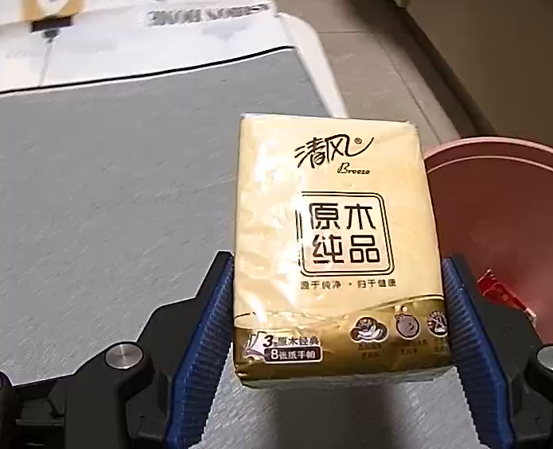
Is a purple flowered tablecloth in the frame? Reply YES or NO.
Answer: NO
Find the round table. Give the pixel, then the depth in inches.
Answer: I don't see a round table.
